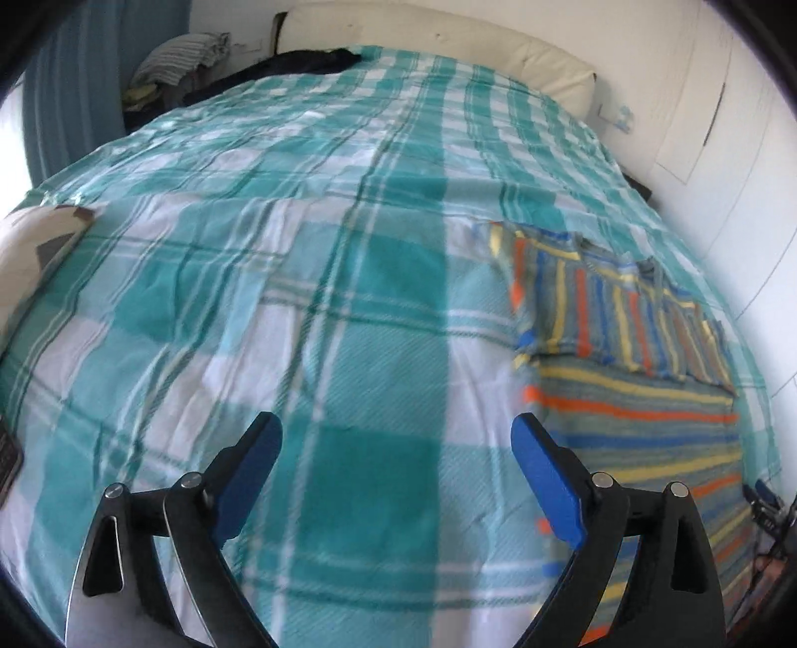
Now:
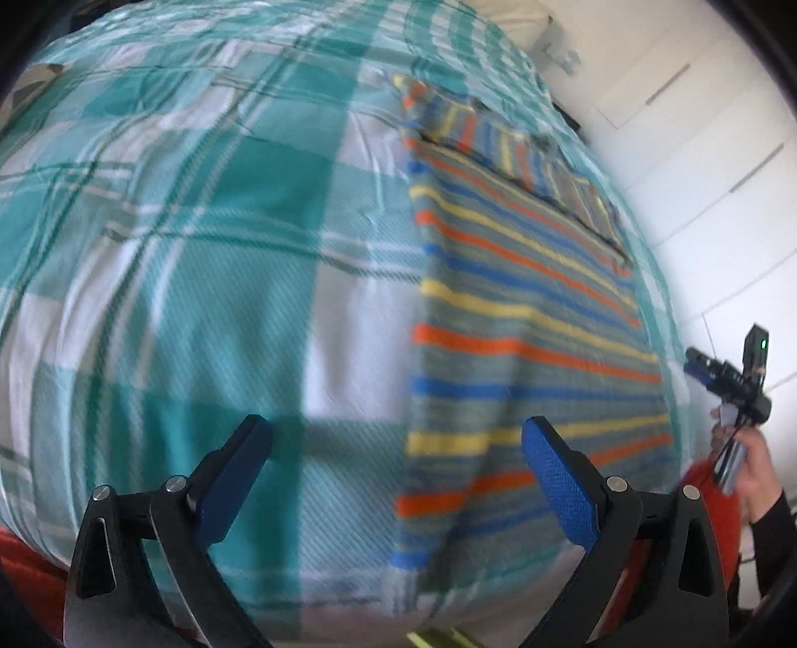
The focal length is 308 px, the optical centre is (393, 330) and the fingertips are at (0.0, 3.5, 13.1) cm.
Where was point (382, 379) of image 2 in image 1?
out of view
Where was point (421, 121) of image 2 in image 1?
[535, 328]
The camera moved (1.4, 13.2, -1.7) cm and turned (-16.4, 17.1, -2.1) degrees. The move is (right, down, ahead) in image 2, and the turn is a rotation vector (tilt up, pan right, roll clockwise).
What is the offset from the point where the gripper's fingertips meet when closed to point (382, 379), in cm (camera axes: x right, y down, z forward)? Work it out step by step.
Match in image 1: out of view, so can't triangulate
Depth by eye ≈ 13.7 cm
Right of the camera = (x - centre x) * depth / focal length = (382 - 393) * 13.7 / 308 = -0.5 cm
Down from the camera = (y - centre y) * depth / focal length = (379 - 330) * 13.7 / 308 = 2.2 cm
From the fingertips = (right, down, depth) - fingertips = (-0.5, 2.2, 13.7) - (0.0, 3.5, 13.1) = (-0.5, -1.3, 0.6) cm
Would the fingertips close on that exact spot? maybe
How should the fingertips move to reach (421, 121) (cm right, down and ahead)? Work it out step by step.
Match in image 1: (535, 328)
Lens distortion: too large to triangulate
Depth by eye ≈ 23.5 cm
Right of the camera ≈ 2.6 cm
Down from the camera ≈ -19.2 cm
From the fingertips = (right, down, depth) - fingertips = (2.6, -19.2, 23.5) - (0.0, 3.5, 13.1) = (2.6, -22.7, 10.4) cm
Would the fingertips close on that exact spot? no
